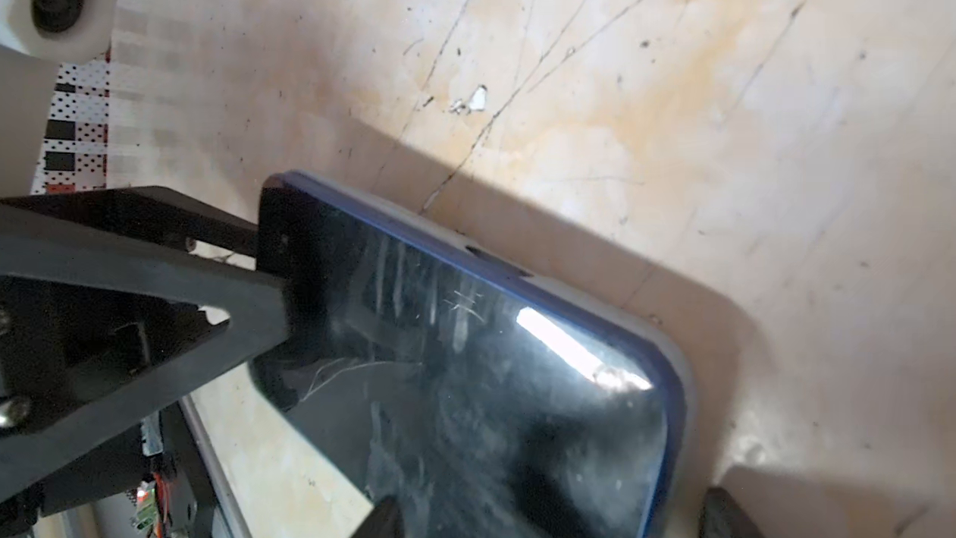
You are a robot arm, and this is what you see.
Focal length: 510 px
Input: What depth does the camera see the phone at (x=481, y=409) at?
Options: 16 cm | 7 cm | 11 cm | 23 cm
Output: 11 cm
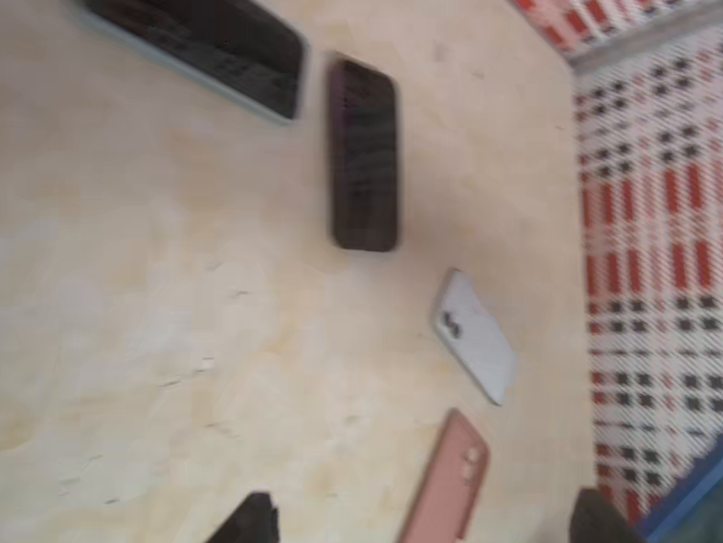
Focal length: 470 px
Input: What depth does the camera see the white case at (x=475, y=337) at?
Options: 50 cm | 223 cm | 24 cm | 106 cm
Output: 50 cm
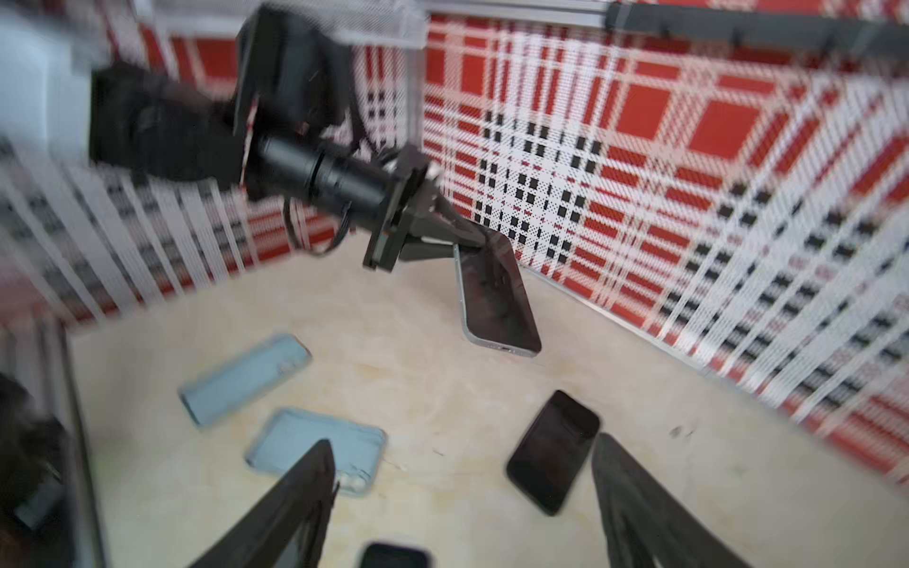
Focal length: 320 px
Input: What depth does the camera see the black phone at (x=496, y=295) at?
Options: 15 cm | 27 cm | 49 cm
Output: 27 cm
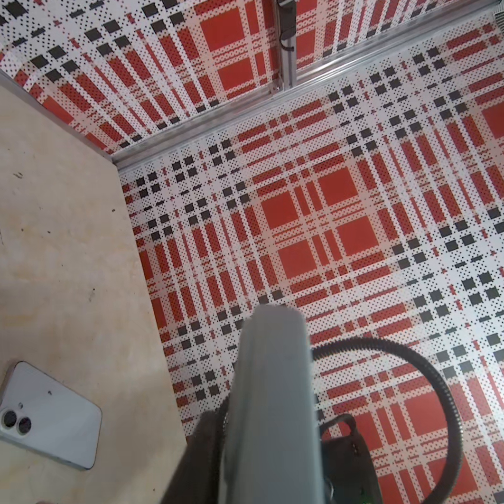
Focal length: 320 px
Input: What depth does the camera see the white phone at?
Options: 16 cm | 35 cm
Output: 35 cm
